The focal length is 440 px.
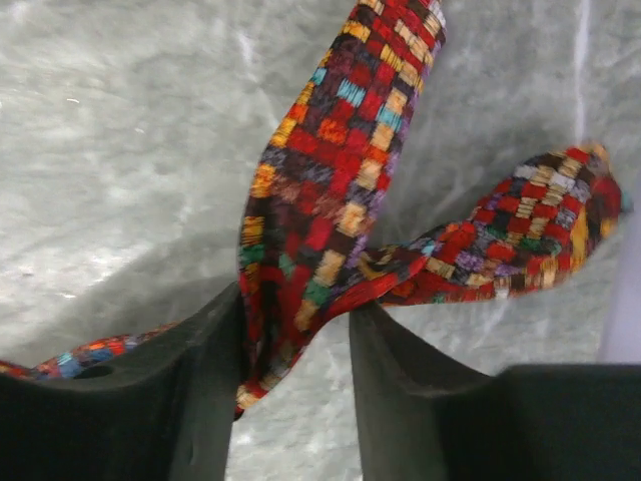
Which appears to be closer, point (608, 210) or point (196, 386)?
point (196, 386)

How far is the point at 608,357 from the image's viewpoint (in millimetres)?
239

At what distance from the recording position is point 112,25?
0.147 metres

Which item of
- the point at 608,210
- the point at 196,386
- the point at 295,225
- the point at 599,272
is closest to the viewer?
the point at 196,386

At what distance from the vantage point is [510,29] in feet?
0.547

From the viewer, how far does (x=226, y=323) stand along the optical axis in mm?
107

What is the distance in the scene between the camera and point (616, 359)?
0.239 meters

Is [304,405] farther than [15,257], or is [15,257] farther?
[304,405]

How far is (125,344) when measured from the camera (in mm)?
177

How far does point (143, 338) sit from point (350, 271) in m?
0.099

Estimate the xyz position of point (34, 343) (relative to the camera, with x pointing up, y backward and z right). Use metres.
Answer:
(-0.044, -0.183, -0.123)

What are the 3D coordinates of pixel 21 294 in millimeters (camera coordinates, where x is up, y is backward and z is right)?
(-22, -175, -123)

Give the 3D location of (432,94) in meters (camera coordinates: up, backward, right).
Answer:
(0.057, -0.171, 0.044)

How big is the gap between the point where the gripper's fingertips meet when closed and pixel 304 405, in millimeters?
93

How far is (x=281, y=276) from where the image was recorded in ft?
0.459

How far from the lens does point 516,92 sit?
0.577ft

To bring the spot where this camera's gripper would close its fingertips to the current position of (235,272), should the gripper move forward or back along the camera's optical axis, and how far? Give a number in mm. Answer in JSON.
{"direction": "forward", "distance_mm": 36}

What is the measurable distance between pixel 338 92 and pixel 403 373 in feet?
0.327

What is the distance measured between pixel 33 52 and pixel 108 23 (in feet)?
0.091

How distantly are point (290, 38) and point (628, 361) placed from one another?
24.0cm

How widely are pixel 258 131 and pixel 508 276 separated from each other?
0.342ft

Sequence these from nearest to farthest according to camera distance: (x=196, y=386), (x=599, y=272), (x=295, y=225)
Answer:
(x=196, y=386) → (x=295, y=225) → (x=599, y=272)

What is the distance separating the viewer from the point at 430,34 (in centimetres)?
15.7

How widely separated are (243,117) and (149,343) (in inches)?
3.93

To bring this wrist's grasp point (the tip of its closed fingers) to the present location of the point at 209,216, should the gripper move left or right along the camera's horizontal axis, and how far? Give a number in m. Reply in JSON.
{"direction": "left", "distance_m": 0.037}

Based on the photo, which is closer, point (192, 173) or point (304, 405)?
point (192, 173)

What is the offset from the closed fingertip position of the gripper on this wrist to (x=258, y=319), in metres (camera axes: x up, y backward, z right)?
(-0.008, 0.007, -0.012)
